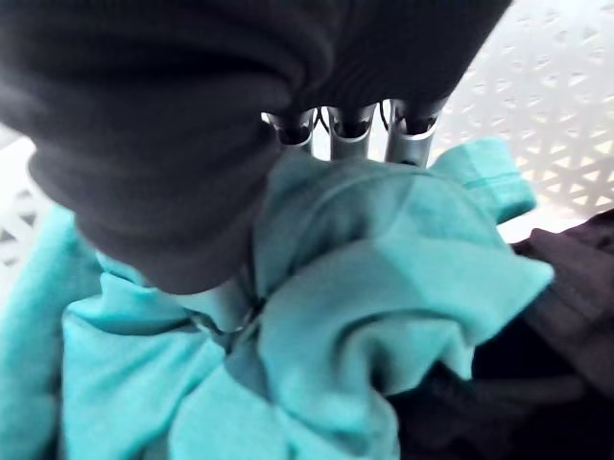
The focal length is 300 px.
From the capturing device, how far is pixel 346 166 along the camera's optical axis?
0.099 meters

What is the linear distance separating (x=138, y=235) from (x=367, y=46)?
0.064 meters

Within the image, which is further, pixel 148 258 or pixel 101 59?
pixel 148 258

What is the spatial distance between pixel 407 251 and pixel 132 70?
77 mm

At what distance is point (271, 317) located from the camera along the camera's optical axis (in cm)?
8.8

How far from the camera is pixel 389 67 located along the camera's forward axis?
73mm

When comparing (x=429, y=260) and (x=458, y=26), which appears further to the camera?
(x=429, y=260)

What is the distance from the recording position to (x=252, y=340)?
0.092 metres

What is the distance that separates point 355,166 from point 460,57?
3.8 cm

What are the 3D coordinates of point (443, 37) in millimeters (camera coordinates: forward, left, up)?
(66, -33, 45)

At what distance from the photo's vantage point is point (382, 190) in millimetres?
92

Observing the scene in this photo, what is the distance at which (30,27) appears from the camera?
38 mm

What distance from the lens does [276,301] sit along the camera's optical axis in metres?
0.089

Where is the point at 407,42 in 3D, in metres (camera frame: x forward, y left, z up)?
(0.066, -0.025, 0.044)

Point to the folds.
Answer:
(383, 316)

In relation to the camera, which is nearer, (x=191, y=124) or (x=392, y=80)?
(x=191, y=124)

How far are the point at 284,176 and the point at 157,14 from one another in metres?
0.061

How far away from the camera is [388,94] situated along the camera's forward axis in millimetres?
83
